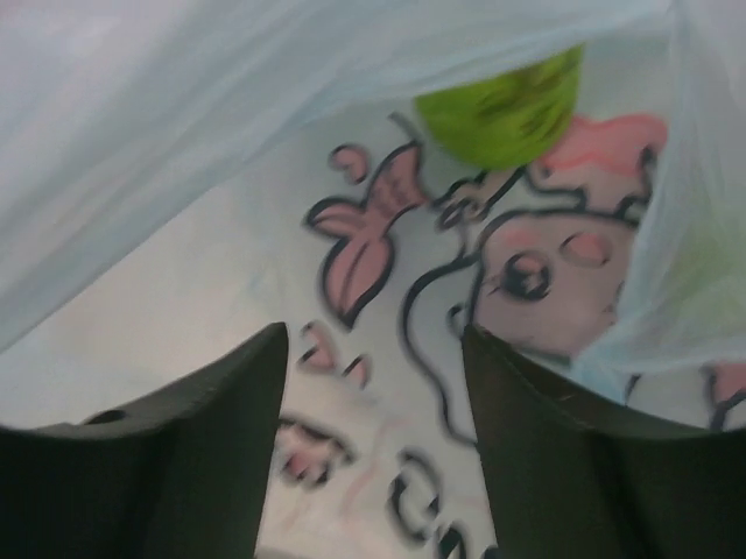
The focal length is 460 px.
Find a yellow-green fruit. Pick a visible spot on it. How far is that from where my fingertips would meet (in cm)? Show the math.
Where the fingertips would meet: pixel (370, 328), depth: about 14.9 cm
Yellow-green fruit: pixel (498, 122), depth: about 21.3 cm
Ahead = object depth - fingertip depth = 21.3 - 14.9 = 6.4 cm
Right of the fingertips: about 5.8 cm
Down from the fingertips: about -8.7 cm
Straight-line distance = sqrt(ahead^2 + right^2 + down^2) = sqrt(6.4^2 + 5.8^2 + (-8.7)^2) = 12.3 cm
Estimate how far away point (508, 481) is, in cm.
10.2
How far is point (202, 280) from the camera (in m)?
0.28
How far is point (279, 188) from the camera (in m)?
0.27
